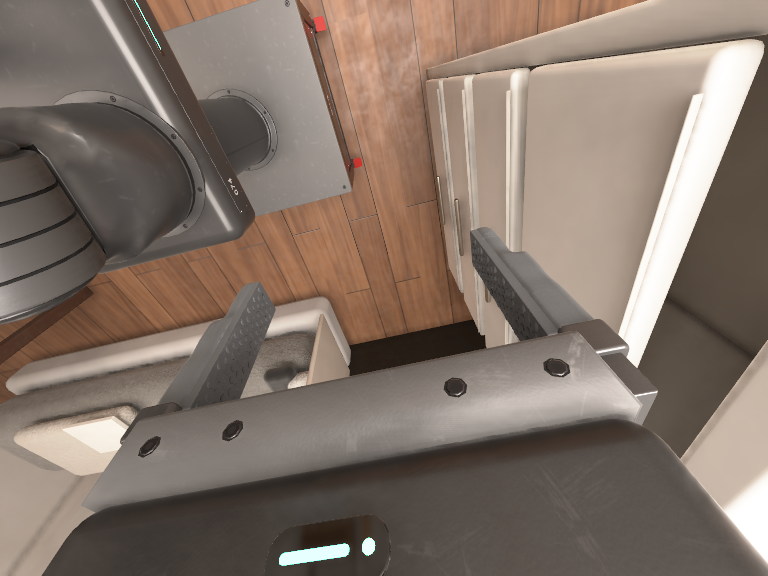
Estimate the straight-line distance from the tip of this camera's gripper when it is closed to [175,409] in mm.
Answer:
96

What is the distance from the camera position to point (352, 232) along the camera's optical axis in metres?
1.300

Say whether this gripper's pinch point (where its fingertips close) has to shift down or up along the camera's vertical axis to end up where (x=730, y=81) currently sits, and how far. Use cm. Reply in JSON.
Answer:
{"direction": "up", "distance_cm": 10.6}

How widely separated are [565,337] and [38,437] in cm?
197.3

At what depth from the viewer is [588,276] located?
1.025 feet

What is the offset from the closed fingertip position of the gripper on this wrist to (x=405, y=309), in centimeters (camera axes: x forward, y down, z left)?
(141.3, 12.4, -12.5)

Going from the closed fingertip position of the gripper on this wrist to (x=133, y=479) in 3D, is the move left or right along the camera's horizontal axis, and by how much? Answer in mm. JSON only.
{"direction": "left", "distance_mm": 44}

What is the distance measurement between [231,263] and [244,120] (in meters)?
0.842

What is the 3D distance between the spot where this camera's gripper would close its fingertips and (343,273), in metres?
1.280

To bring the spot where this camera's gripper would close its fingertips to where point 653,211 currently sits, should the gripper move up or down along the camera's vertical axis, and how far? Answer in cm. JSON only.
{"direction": "up", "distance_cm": 4.9}

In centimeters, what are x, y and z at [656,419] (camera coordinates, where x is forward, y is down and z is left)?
(64.8, 29.3, -60.7)

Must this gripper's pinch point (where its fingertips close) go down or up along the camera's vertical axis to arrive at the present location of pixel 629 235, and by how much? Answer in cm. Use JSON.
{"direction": "up", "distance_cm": 3.6}

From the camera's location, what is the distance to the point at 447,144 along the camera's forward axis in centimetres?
84.2

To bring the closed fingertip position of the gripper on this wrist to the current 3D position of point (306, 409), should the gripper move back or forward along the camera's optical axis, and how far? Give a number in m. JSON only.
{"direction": "back", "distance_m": 0.089}

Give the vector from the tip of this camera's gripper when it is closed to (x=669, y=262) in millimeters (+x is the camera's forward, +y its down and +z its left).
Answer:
(74, -12, -233)

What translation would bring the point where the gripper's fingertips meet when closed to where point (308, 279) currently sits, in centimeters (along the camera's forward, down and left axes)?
(127.3, -3.3, 36.1)

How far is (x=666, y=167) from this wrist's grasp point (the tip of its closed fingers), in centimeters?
22.0

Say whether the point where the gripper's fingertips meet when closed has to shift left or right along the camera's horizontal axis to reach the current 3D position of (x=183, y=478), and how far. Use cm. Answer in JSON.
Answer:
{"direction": "left", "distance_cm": 3.1}

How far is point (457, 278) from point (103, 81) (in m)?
1.045

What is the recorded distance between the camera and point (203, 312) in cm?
150.7
